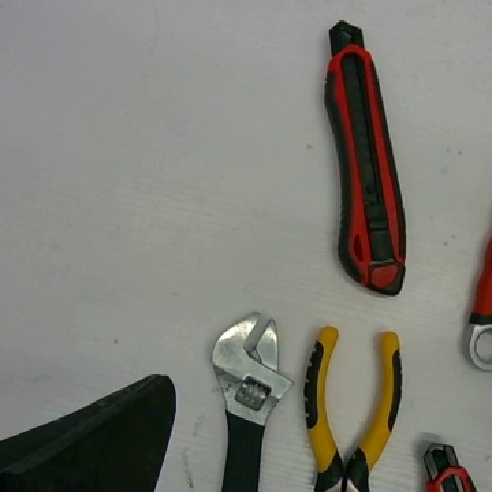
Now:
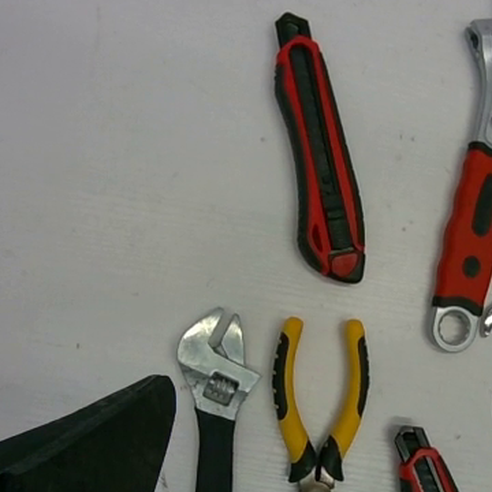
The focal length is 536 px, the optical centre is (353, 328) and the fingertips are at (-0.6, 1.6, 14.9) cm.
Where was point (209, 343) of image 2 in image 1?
[244, 347]
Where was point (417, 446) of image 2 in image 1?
[446, 464]
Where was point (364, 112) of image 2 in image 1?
[412, 124]
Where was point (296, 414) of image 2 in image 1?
[325, 424]
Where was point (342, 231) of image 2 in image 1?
[383, 242]
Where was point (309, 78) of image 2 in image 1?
[359, 87]
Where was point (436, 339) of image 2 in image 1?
[472, 357]
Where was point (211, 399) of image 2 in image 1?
[242, 403]
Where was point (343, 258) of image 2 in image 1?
[383, 270]
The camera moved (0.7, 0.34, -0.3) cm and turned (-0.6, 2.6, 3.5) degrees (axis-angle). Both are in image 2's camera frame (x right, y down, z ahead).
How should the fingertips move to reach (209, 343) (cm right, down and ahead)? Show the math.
Match in image 1: (244, 347)
Lens distortion: small
Without the rotation = (244, 347) rotated by (0.6, -2.6, -3.5) degrees = (220, 349)
Disparity in x = 220 − 209 = 11 px
Pixels from centre = 220 − 353 = -133 px
Depth = (focal length × move right − pixels from centre × move ahead) / disparity = (536 × 0.7 − (-133) × (-0.3)) / 11 = (375.2 − 39.9) / 11 = 335.3 / 11 = 30.5 cm
Right of the camera = (x − centre x) × depth / focal length = (209 − 353) × 30.5 / 536 = -8.2 cm
Down from the camera = (y − centre y) × depth / focal length = (343 − 328) × 30.5 / 536 = 0.9 cm
From the fingertips = (right, down, depth) − fingertips = (-8.2, 0.9, 30.5) − (-0.6, 1.6, 14.9) = (-7.6, -0.7, 15.6) cm
Would closing now pinch that exact spot? no
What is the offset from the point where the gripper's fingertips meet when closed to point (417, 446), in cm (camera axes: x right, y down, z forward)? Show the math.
Match in image 1: (446, 464)
Lens distortion: small
Without the rotation = (446, 464) rotated by (0.6, -2.6, -3.5) degrees = (429, 452)
Disparity in x = 429 − 417 = 12 px
Pixels from centre = 429 − 353 = 76 px
Depth = (focal length × move right − pixels from centre × move ahead) / disparity = (536 × 0.7 − 76 × (-0.3)) / 12 = (375.2 − (-22.8)) / 12 = 398 / 12 = 33.2 cm
Right of the camera = (x − centre x) × depth / focal length = (417 − 353) × 33.2 / 536 = 4.0 cm
Down from the camera = (y − centre y) × depth / focal length = (446 − 328) × 33.2 / 536 = 7.3 cm
From the fingertips = (right, down, depth) − fingertips = (4.0, 7.3, 33.2) − (-0.6, 1.6, 14.9) = (4.6, 5.7, 18.3) cm
Would closing now pinch that exact spot? no
